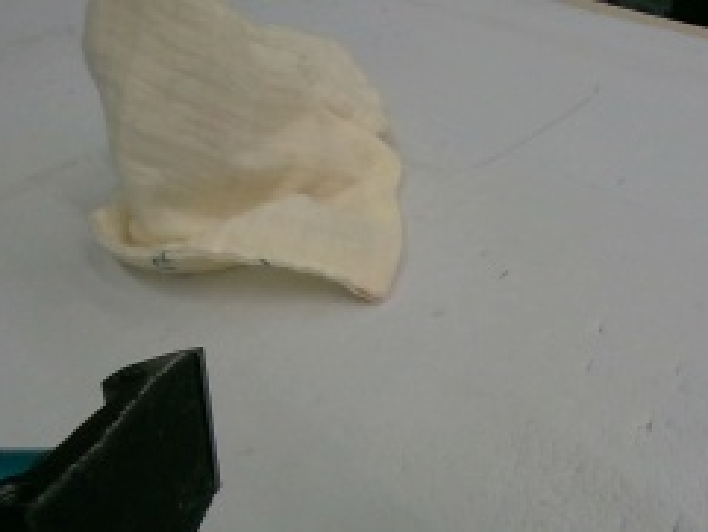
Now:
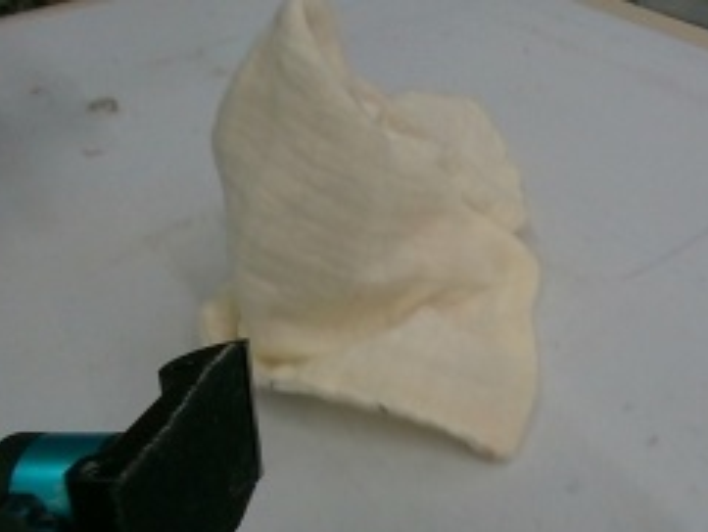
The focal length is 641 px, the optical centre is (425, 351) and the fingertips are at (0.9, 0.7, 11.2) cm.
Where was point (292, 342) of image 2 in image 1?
[180, 225]
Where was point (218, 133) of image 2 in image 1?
[88, 35]
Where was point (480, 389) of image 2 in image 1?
[352, 247]
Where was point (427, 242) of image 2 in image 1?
[295, 135]
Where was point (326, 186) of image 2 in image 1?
[190, 68]
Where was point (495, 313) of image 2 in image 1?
[364, 197]
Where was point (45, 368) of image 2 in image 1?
out of view
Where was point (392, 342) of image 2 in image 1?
[270, 210]
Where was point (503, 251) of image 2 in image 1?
[367, 148]
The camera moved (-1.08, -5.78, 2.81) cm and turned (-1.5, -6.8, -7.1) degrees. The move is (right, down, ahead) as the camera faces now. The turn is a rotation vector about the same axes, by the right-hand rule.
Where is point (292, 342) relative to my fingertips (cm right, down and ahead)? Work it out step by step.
Same point in image 1: (180, 225)
Lens distortion: small
With the camera's turn undone = (180, 225) rotated by (1.5, 6.8, 7.1) degrees = (280, 188)
Shift in y = 188 − 342 = -154 px
Pixels from centre = 188 − 351 = -163 px
Depth = (focal length × move down − pixels from centre × move ahead) / shift = (641 × (-5.78) − (-163) × 2.81) / (-154) = (-3704.98 − (-458.03)) / (-154) = -3246.95 / (-154) = 21.1 cm
Right of the camera = (x − centre x) × depth / focal length = (292 − 425) × 21.1 / 641 = -4.4 cm
Down from the camera = (y − centre y) × depth / focal length = (342 − 351) × 21.1 / 641 = -0.3 cm
From the fingertips = (right, down, depth) − fingertips = (-4.4, -0.3, 21.1) − (0.9, 0.7, 11.2) = (-5.3, -1.0, 9.9) cm
Between the fingers? no
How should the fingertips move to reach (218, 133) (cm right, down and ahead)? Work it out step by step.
Same point in image 1: (88, 35)
Lens distortion: small
With the camera's turn undone = (88, 35) rotated by (1.5, 6.8, 7.1) degrees = (216, -3)
Shift in y = -3 − 133 = -136 px
Pixels from centre = -3 − 351 = -354 px
Depth = (focal length × move down − pixels from centre × move ahead) / shift = (641 × (-5.78) − (-354) × 2.81) / (-136) = (-3704.98 − (-994.74)) / (-136) = -2710.24 / (-136) = 19.9 cm
Right of the camera = (x − centre x) × depth / focal length = (218 − 425) × 19.9 / 641 = -6.4 cm
Down from the camera = (y − centre y) × depth / focal length = (133 − 351) × 19.9 / 641 = -6.8 cm
From the fingertips = (right, down, depth) − fingertips = (-6.4, -6.8, 19.9) − (0.9, 0.7, 11.2) = (-7.3, -7.5, 8.7) cm
Between the fingers? no
